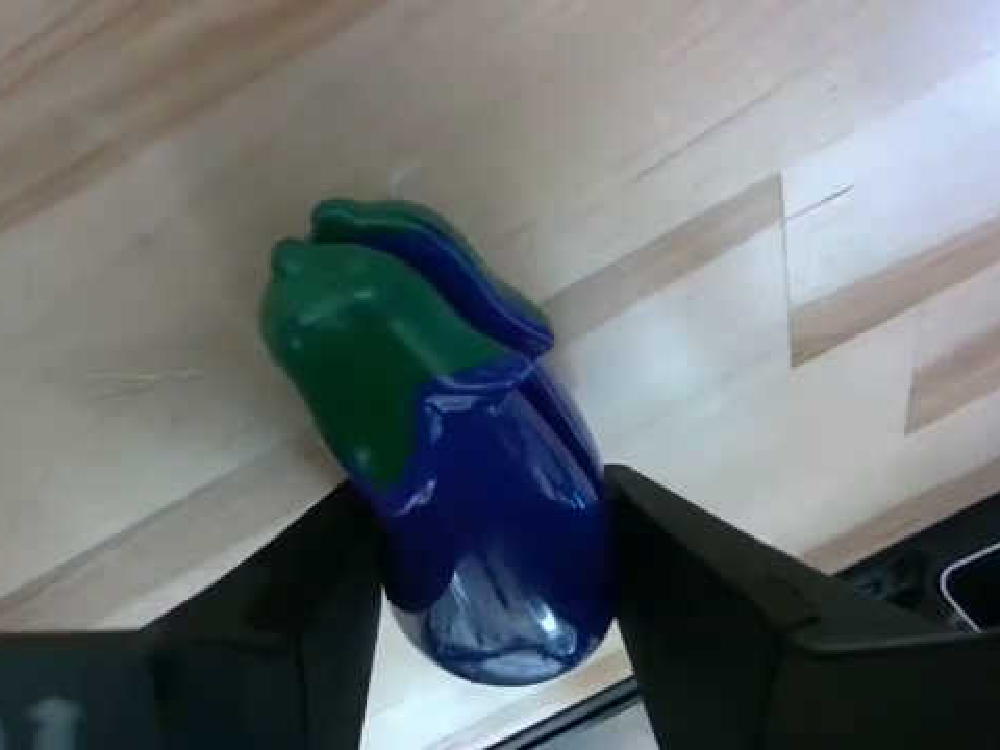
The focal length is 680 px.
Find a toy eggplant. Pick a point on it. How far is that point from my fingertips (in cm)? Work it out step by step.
Where the fingertips would meet: pixel (490, 500), depth ≈ 11.0 cm
Toy eggplant: pixel (409, 340), depth ≈ 6.8 cm
Ahead = object depth - fingertip depth = 6.8 - 11.0 = -4.2 cm
Right of the fingertips ≈ -1.2 cm
Down from the fingertips ≈ -2.3 cm
Distance = √(ahead² + right² + down²) = √((-4.2)² + (-1.2)² + (-2.3)²) = 4.9 cm
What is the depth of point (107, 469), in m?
0.085
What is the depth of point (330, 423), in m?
0.073
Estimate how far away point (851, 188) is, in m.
0.089
